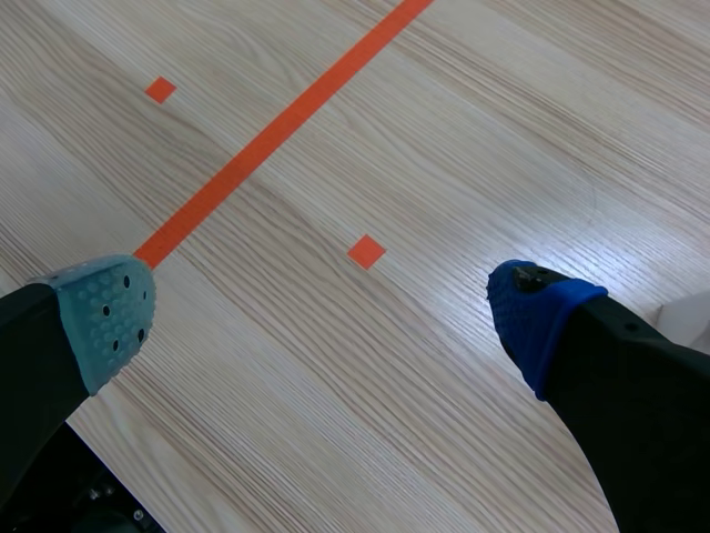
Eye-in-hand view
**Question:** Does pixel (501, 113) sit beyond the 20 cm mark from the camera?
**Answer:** yes

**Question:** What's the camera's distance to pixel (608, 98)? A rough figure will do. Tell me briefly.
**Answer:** Looks like 35 cm.

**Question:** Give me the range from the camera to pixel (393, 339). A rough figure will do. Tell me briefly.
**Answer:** Roughly 29 cm.

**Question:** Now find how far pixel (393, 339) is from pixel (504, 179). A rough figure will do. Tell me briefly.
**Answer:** Around 15 cm.

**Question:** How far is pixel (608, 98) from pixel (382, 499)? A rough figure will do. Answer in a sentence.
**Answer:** The distance is about 35 cm.

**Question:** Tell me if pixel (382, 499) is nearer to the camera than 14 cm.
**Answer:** no

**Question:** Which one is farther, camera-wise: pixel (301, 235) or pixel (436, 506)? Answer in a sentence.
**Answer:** I'd go with pixel (301, 235).

